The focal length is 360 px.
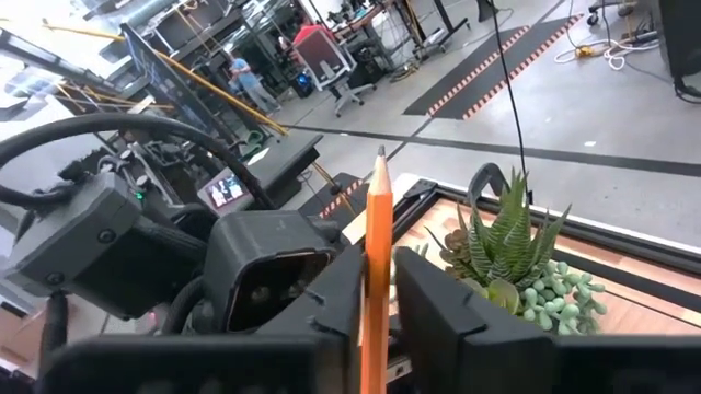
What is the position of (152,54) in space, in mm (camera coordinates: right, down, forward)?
(-520, -390, 946)

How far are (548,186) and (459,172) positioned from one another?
64.6cm

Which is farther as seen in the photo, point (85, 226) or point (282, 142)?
point (282, 142)

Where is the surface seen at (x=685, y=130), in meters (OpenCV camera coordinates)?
(1.577, -0.319, 1.641)

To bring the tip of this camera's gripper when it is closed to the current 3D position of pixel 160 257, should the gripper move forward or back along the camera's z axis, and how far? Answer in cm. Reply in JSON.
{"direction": "forward", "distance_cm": 7.1}

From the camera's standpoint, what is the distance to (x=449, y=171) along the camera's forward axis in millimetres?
2513

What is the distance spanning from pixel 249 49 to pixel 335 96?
149.7 centimetres

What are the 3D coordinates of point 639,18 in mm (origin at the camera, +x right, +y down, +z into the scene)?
(2133, -1322, 2569)

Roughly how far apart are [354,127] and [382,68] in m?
1.438

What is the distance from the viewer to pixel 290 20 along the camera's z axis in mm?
5450

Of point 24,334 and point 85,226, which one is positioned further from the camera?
point 24,334

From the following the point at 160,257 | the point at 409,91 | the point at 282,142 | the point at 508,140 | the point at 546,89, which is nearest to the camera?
the point at 160,257

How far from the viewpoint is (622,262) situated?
0.449m

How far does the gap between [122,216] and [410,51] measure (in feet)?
18.079

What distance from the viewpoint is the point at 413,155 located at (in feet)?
9.831

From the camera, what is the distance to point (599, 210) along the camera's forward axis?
157.5 cm

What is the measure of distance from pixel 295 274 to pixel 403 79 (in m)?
5.041

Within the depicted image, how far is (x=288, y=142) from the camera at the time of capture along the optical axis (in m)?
1.294

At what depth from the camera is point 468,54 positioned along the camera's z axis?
13.549 feet

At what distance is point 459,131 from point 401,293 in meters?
2.953

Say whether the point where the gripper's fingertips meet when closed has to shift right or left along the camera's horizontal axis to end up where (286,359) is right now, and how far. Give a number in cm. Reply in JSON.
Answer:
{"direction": "left", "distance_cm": 1.7}

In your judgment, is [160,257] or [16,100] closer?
[160,257]

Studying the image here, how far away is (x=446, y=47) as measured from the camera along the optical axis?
4801 mm

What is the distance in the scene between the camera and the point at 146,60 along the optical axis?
1.006 metres

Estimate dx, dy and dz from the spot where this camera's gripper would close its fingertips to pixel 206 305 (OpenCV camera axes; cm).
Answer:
(-7.6, 3.1, 5.5)

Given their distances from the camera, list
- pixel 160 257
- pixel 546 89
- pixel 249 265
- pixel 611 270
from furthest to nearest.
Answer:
pixel 546 89 → pixel 611 270 → pixel 160 257 → pixel 249 265

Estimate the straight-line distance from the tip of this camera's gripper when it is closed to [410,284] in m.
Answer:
0.022
